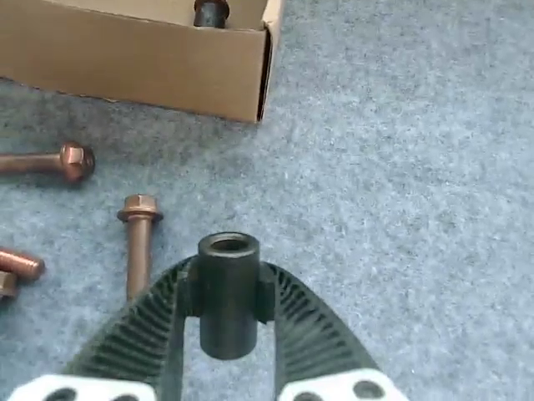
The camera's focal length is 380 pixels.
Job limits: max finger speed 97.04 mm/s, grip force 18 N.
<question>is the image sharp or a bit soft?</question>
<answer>A bit soft</answer>
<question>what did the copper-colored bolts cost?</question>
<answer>Can't tell the price from a photo.</answer>
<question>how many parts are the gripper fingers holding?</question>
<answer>Just one</answer>
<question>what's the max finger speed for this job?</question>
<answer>97.04 mm/s</answer>
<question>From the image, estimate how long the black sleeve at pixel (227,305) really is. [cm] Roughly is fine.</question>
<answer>4 centimetres</answer>
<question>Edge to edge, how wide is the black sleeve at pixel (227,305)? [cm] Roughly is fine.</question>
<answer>2 centimetres</answer>
